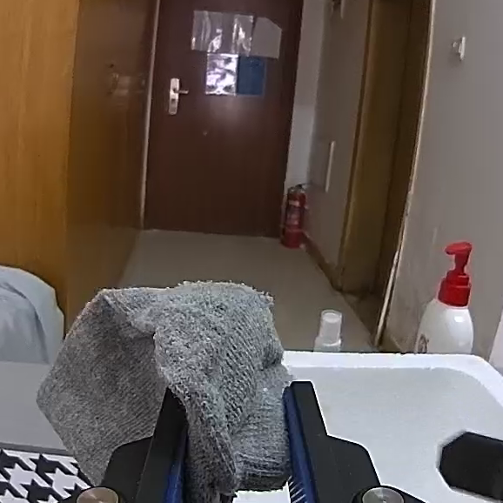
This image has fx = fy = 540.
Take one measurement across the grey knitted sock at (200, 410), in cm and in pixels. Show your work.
True span ≈ 5.5 cm
Edge pixels: (90, 301), (279, 488)
Span in the image = √((279 − 90)² + (488 − 301)²) = 266 px
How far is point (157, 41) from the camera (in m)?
3.609
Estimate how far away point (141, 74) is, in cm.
308.1
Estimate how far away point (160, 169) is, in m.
3.882
